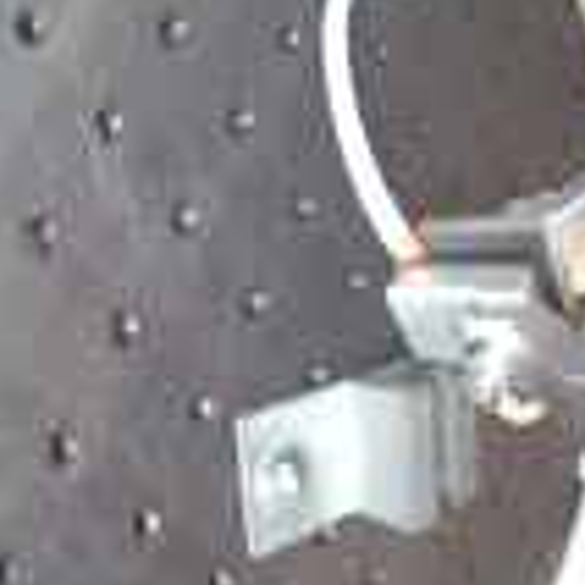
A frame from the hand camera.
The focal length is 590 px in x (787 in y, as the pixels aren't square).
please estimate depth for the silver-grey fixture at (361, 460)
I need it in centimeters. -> 15.8 centimeters
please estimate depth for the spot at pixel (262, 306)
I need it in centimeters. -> 14.8 centimeters
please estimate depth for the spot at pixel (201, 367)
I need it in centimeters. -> 13.8 centimeters
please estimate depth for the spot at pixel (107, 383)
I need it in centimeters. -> 12.4 centimeters
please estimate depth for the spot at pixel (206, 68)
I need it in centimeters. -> 13.8 centimeters
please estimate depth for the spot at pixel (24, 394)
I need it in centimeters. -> 11.4 centimeters
